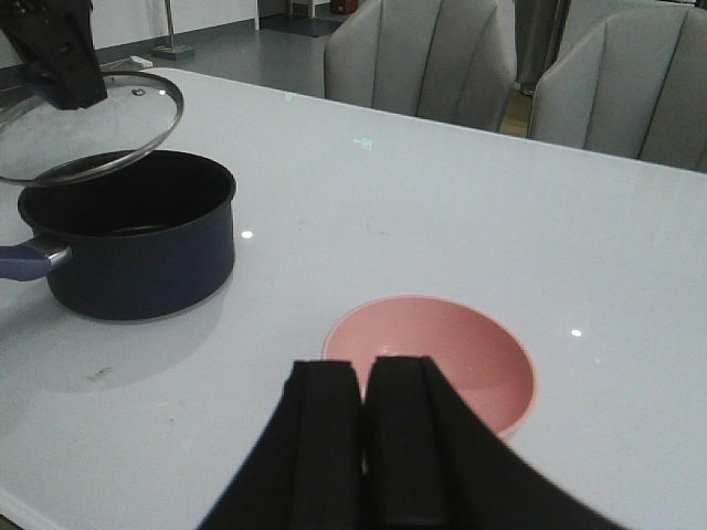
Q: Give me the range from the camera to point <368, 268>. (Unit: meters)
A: The camera is 0.537m from point <368, 268>.
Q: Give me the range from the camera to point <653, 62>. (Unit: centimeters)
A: I'd estimate 116.0cm.
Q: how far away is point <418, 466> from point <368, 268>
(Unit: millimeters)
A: Close to 457mm.
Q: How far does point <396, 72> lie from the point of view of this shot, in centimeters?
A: I'd estimate 140.6cm.
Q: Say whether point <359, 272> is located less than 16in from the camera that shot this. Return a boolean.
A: False
